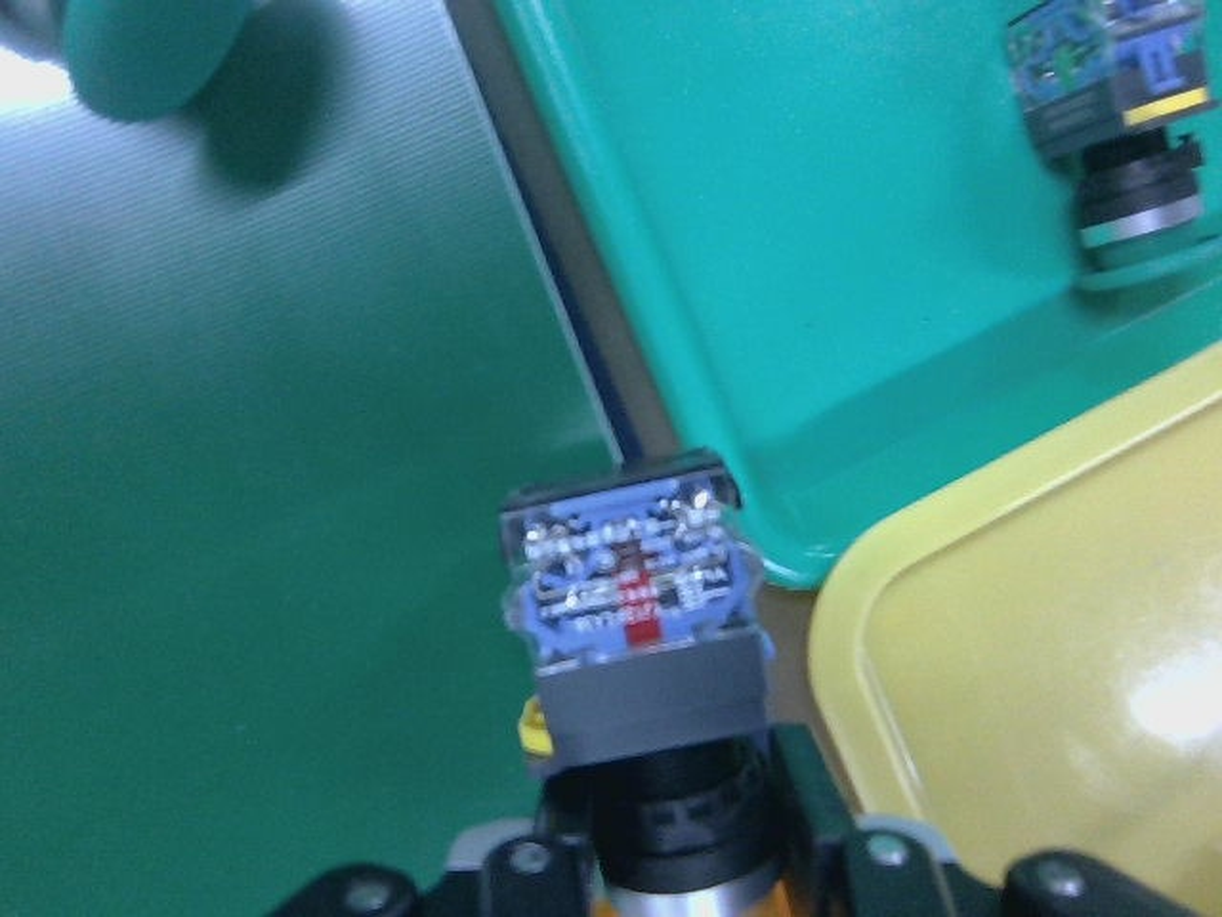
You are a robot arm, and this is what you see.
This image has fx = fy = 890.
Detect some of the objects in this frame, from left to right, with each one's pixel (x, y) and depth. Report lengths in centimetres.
- green rounded object: [126, 60], 14.5 cm
- green plastic tray: [281, 356], 15.5 cm
- green plastic tray: [837, 249], 24.4 cm
- yellow plastic tray: [1024, 656], 26.7 cm

